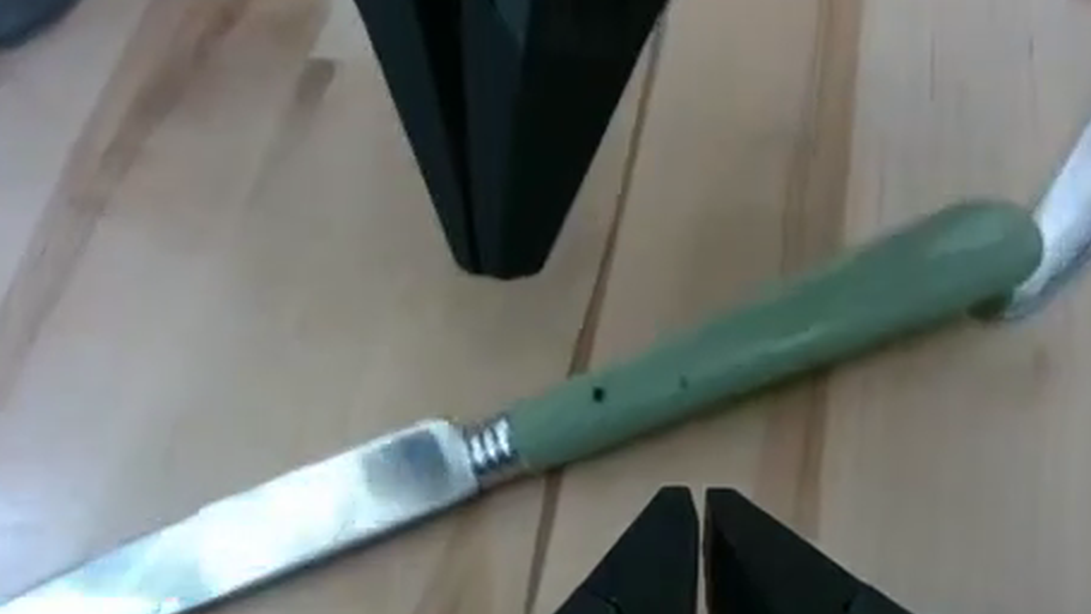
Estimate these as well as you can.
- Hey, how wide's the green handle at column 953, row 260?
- approximately 14 millimeters
